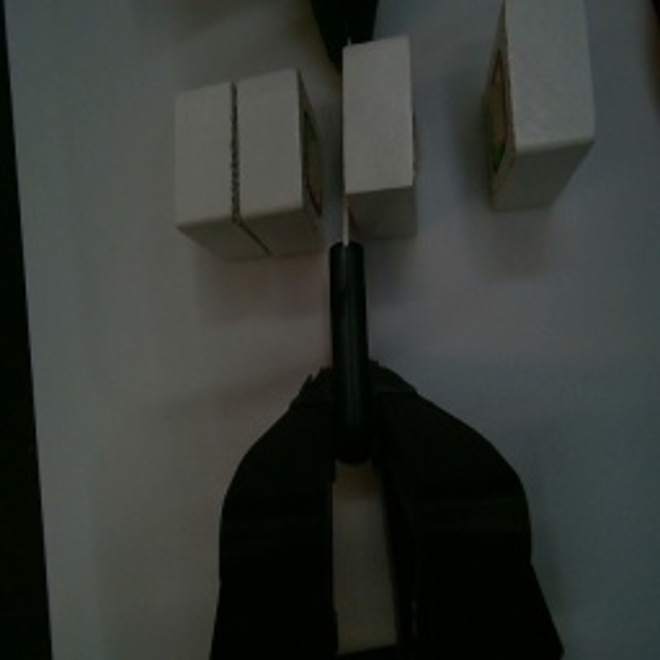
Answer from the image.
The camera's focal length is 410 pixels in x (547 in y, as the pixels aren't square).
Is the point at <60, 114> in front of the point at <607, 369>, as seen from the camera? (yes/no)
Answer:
no
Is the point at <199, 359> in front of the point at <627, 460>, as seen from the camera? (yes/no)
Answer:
no
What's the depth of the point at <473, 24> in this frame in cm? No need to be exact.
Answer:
~17 centimetres
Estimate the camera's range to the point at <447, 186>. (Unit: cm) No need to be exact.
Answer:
~16 centimetres
